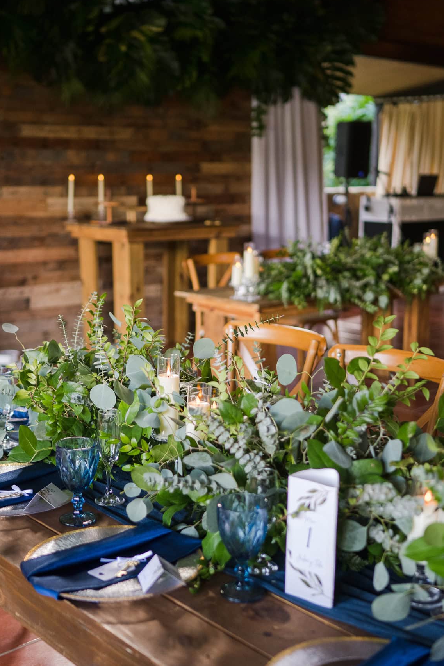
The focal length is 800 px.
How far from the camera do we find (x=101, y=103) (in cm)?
605

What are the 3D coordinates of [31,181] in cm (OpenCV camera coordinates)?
(-139, -111, 584)

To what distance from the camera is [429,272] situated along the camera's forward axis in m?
4.53

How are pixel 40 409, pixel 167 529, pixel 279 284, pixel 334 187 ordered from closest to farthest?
pixel 167 529 < pixel 40 409 < pixel 279 284 < pixel 334 187

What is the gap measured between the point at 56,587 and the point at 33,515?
33 cm

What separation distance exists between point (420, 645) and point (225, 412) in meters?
0.48

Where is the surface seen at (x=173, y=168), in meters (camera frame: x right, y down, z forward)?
(-0.41, -1.38, 6.72)

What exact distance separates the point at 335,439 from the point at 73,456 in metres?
0.46

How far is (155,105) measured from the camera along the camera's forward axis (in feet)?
21.3

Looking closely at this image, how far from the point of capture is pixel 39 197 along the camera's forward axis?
589cm

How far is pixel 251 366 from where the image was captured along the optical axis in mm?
1821

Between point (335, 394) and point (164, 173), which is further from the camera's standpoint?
point (164, 173)

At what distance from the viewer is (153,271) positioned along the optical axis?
6732 mm

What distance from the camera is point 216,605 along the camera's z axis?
3.77ft

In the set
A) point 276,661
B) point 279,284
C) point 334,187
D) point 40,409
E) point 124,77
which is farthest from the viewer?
point 334,187

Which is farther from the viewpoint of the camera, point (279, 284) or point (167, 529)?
point (279, 284)

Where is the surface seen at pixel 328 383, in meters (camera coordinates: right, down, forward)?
(0.20, 0.09, 1.47)

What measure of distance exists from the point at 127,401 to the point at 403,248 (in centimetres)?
337

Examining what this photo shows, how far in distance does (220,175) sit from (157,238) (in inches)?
66.0

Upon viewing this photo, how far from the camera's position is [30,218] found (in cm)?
586

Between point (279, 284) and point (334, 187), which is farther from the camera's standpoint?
point (334, 187)

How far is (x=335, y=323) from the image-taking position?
4.85m

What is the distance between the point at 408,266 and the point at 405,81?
7.35 m
